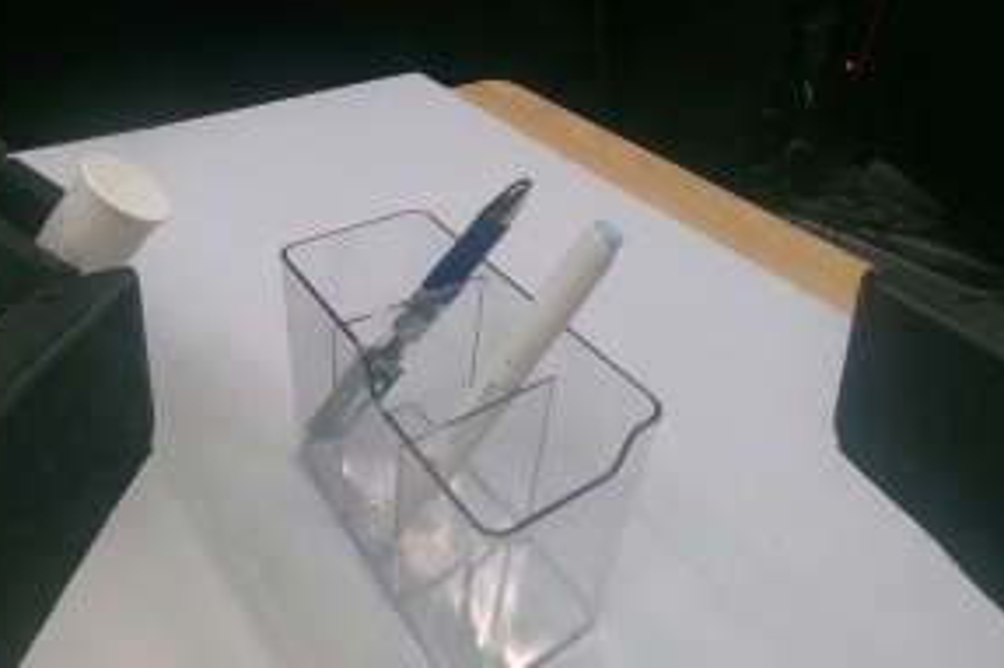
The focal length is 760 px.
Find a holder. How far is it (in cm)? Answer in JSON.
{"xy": [488, 554], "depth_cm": 19.1}
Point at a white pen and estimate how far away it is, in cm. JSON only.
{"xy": [453, 445], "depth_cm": 23.5}
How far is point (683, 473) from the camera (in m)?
0.316
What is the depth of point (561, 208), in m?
0.504
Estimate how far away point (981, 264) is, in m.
1.745
